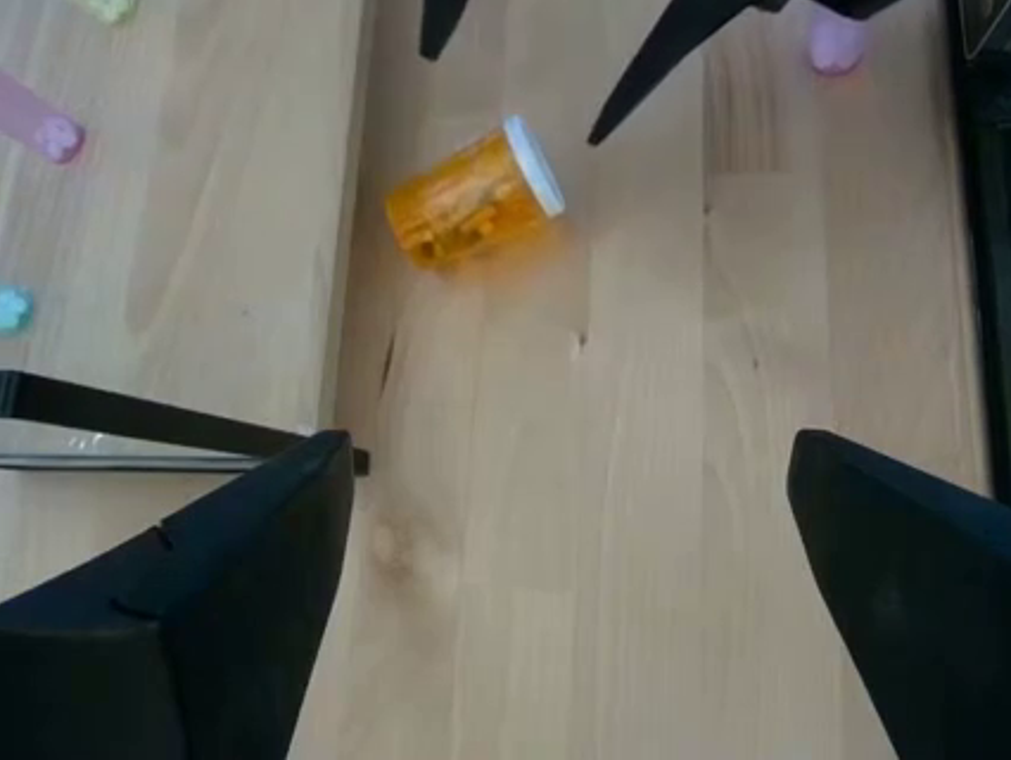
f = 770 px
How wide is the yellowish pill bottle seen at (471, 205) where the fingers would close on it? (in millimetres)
41mm wide.
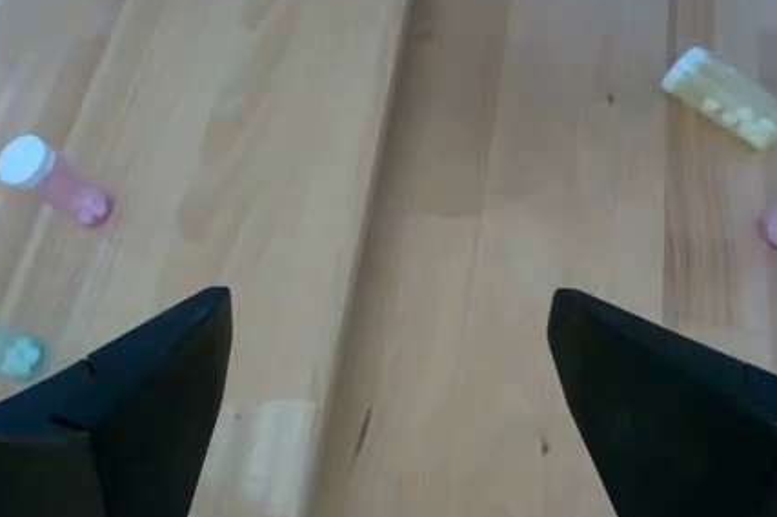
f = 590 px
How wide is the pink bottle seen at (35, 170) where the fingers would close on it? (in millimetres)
23mm wide.
